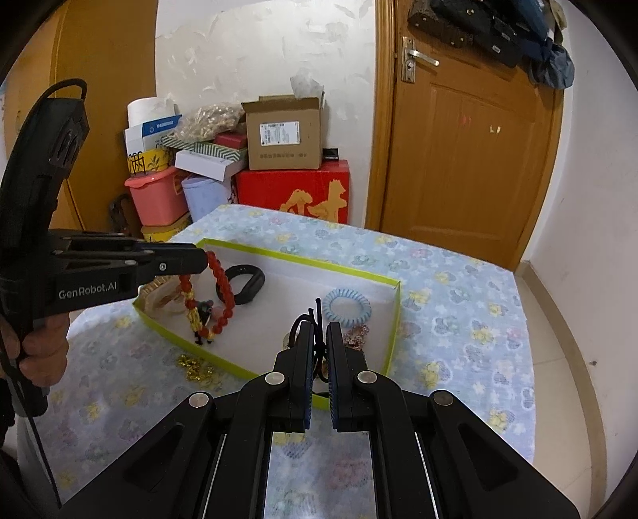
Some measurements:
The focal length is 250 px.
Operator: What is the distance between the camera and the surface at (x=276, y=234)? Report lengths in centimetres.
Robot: Roughly 40.0 cm.
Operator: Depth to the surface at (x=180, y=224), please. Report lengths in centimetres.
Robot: It's 82.3 cm away.
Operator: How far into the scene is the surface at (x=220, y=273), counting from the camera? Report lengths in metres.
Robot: That's 0.181 m.
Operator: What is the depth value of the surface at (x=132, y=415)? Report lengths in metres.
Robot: 0.153 m, roughly.
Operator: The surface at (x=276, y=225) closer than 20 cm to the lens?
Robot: no
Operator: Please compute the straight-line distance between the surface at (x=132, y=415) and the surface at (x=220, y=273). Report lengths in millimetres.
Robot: The distance is about 174 mm.
